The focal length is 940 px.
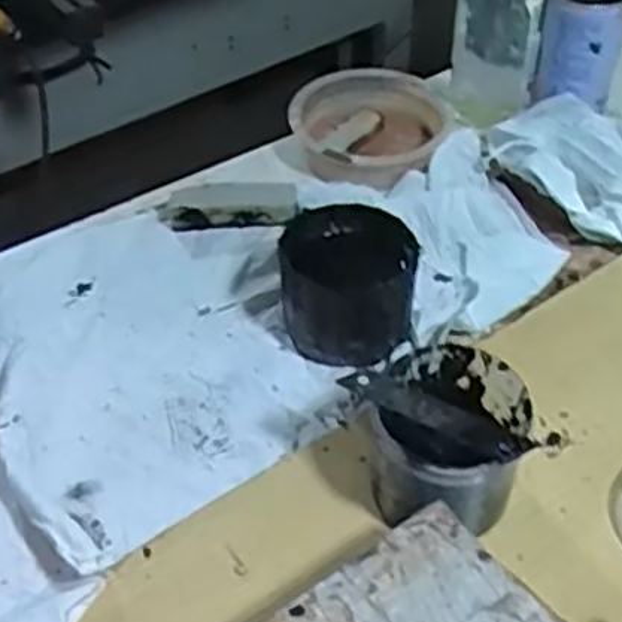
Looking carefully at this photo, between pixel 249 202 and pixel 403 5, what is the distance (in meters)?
1.417

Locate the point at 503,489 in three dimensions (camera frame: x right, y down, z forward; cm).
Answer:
(10.1, 9.4, 49.2)

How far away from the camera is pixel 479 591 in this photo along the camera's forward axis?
416mm

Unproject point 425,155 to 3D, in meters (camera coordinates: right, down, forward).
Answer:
(0.089, -0.120, 0.723)

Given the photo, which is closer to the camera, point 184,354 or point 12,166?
point 184,354

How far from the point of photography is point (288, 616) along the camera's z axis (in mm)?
409

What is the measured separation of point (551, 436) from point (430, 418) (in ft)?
0.406

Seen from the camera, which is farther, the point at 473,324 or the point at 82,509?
the point at 473,324

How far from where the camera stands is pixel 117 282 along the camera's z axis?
0.661m

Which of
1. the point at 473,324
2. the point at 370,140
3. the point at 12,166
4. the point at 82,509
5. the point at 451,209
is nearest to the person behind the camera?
the point at 82,509

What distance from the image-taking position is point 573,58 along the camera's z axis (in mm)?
741

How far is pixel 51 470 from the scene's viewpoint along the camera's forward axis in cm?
55.4

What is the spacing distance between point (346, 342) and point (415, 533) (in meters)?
0.180

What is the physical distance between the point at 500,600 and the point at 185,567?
0.170 m

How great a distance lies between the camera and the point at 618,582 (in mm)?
488

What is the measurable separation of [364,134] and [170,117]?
1065 mm

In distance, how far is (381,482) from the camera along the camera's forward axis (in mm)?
491

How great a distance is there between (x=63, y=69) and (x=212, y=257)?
0.924 metres

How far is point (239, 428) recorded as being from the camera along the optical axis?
57.4 cm

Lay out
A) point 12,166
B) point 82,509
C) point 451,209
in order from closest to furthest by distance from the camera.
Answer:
point 82,509 < point 451,209 < point 12,166

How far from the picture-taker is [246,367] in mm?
608

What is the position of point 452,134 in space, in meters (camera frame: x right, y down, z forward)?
(0.112, -0.139, 0.739)

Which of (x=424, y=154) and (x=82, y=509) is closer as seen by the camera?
(x=82, y=509)
